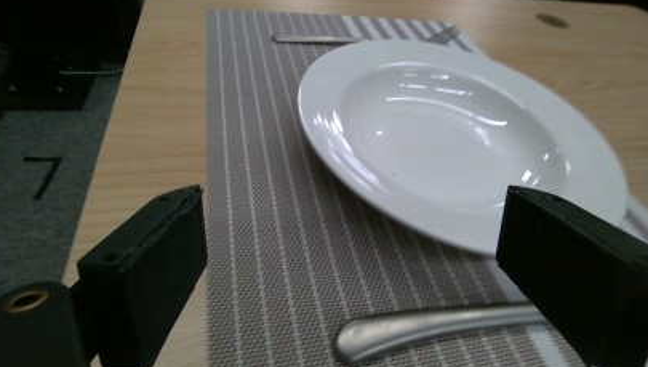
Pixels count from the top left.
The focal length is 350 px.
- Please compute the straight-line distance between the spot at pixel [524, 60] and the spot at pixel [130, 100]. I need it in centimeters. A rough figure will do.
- Roughly 41 centimeters.
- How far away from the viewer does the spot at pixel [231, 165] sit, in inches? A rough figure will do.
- It's roughly 9 inches from the lens.
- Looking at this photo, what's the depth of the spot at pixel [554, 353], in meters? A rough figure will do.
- The camera is 0.17 meters from the spot at pixel [554, 353].
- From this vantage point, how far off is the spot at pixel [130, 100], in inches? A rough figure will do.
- Approximately 10 inches.
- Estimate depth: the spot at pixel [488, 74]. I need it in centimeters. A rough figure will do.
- 28 centimeters from the camera.
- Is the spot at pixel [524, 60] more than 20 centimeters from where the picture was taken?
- yep
